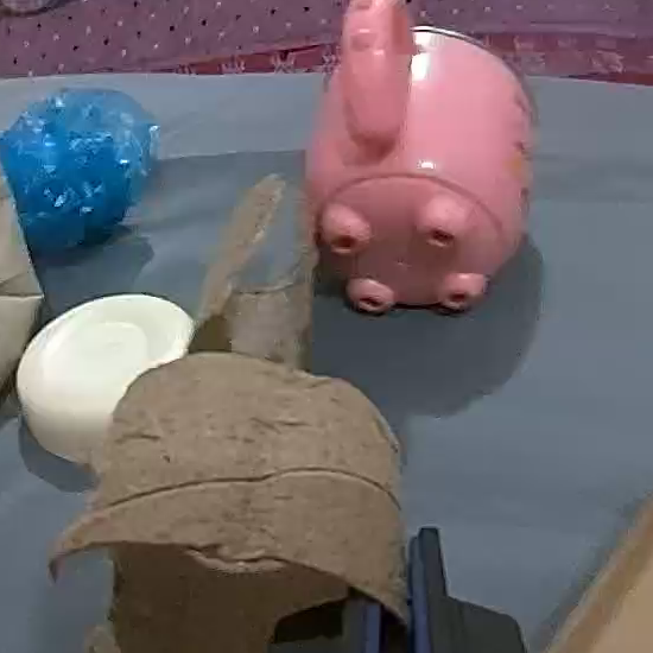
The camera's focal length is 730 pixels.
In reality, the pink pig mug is 7.0 cm wide.
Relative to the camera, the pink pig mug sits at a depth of 20.1 cm.
